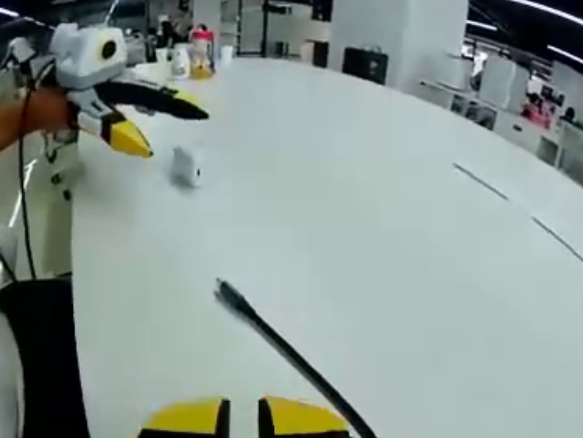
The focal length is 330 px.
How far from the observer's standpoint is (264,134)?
529mm

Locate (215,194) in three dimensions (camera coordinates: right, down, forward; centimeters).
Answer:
(-7.9, -2.7, 34.0)

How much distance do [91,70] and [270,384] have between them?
13.69 inches

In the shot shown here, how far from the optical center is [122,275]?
220 mm

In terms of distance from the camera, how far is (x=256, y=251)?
26.4cm

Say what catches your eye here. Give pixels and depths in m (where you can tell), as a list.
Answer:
- adapter [186, 167]: 0.338 m
- cable [289, 353]

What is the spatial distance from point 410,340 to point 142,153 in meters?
0.288

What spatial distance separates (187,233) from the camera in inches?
10.85

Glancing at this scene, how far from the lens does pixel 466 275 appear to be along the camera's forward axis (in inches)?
10.85

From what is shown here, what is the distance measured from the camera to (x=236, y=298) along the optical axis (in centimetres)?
21.1

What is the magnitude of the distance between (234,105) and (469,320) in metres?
0.638

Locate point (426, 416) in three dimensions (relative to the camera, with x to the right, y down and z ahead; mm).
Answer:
(83, 110, 155)

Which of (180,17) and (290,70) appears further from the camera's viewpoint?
(180,17)

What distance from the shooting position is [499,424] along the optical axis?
0.486 ft

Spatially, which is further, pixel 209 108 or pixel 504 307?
pixel 209 108

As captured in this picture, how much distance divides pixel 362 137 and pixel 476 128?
0.663m

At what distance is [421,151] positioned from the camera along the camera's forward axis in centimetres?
57.3

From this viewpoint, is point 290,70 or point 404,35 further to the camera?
point 404,35
